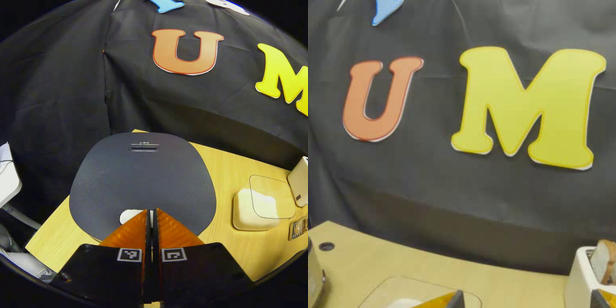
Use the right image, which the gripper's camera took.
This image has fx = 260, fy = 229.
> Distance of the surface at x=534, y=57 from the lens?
539mm
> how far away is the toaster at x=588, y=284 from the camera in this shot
339mm
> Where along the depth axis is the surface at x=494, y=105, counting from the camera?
596mm
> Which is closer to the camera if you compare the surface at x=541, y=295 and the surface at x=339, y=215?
the surface at x=541, y=295
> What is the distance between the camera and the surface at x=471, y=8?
625mm
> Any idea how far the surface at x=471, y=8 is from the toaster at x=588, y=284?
780mm
